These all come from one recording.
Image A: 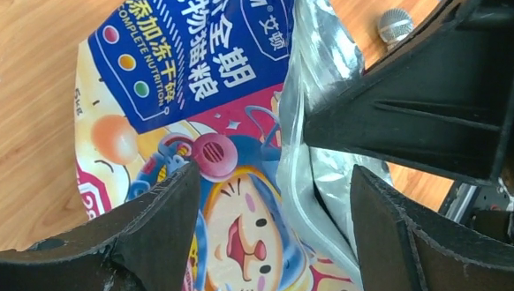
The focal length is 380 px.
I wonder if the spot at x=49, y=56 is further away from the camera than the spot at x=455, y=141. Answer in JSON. {"estimate": true}
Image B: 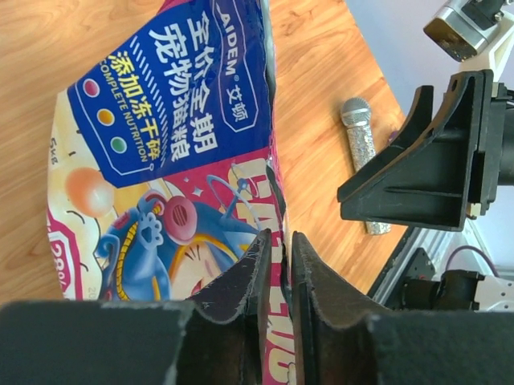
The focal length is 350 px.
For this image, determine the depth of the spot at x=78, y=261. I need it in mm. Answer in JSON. {"estimate_mm": 285}
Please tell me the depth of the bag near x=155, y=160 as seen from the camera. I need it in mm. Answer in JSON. {"estimate_mm": 248}
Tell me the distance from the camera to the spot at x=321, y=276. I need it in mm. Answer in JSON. {"estimate_mm": 95}
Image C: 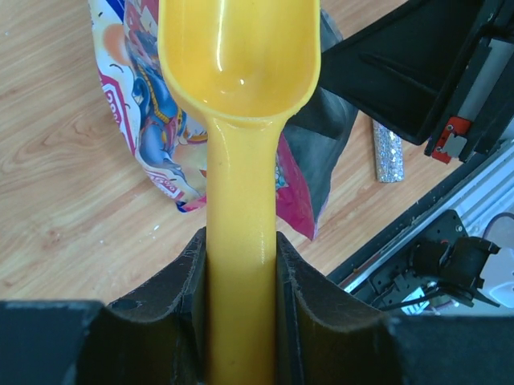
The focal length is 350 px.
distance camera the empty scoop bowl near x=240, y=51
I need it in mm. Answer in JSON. {"estimate_mm": 147}
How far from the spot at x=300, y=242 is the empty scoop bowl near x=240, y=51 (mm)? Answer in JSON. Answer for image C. {"estimate_mm": 408}
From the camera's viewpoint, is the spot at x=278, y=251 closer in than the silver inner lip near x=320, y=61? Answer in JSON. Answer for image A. {"estimate": false}
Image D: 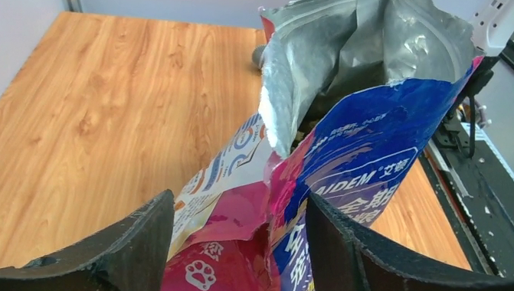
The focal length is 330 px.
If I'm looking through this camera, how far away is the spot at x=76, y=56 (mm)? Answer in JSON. {"estimate_mm": 632}
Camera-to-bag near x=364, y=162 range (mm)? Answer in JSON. {"estimate_mm": 163}
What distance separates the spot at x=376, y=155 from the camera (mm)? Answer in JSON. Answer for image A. {"estimate_mm": 164}
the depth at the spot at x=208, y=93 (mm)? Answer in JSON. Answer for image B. {"estimate_mm": 203}
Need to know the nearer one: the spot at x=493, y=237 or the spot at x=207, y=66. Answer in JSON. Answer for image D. {"estimate": "spot at x=493, y=237"}
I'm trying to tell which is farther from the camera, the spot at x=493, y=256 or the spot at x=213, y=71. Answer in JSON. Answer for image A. {"estimate": "spot at x=213, y=71"}
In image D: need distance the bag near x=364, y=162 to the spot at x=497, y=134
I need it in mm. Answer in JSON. {"estimate_mm": 640}
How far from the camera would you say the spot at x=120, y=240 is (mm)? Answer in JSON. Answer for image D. {"estimate_mm": 86}
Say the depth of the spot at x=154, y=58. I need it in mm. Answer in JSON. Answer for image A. {"estimate_mm": 257}
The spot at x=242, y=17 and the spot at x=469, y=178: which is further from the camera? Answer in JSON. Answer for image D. {"estimate": "spot at x=242, y=17"}
